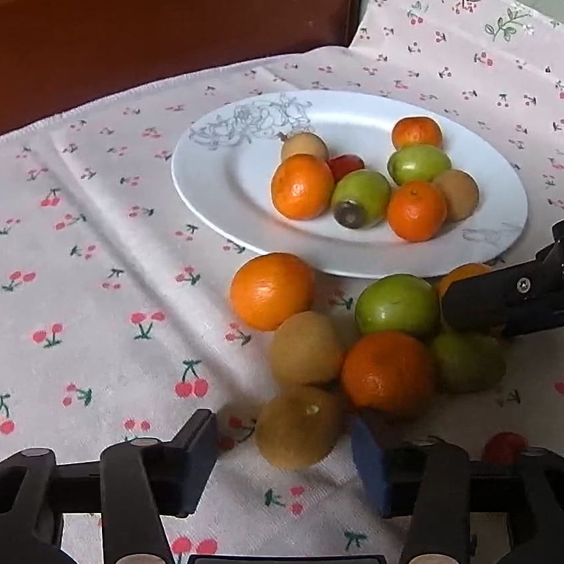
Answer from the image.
> In a horizontally flipped copy of this photo, is the brown kiwi to the left or right of the green fruit @ <397, 304>?
right
> Ranking the objects by how close they appear to the image's bottom edge, closest first, does the green fruit @ <397, 304> rank above the small red tomato @ <503, 447>?
no
> If the brown kiwi is nudged a bit to the left in the camera view, does the horizontal gap between it and the green fruit @ <397, 304> shrink?
no
> To push the small red tomato @ <503, 447> aside, should the gripper travel along the right or left part of the frame?
right
> If the photo were rotated 90 degrees clockwise, which would be further left: the brown kiwi or the green fruit @ <397, 304>?
the brown kiwi
